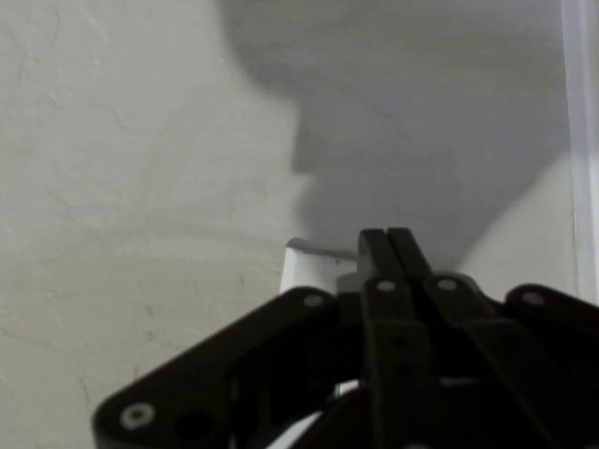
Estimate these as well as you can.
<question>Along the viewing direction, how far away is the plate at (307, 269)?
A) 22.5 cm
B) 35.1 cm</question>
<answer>A)</answer>
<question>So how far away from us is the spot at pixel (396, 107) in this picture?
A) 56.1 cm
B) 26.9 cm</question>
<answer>B)</answer>
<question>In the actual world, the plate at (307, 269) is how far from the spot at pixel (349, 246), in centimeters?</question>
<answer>2.5 cm</answer>
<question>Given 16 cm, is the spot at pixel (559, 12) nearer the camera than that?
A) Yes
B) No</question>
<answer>B)</answer>
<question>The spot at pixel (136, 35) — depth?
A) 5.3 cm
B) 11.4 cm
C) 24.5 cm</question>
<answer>C)</answer>
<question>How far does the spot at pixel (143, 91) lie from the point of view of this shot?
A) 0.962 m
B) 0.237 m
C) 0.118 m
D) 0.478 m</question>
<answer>B)</answer>
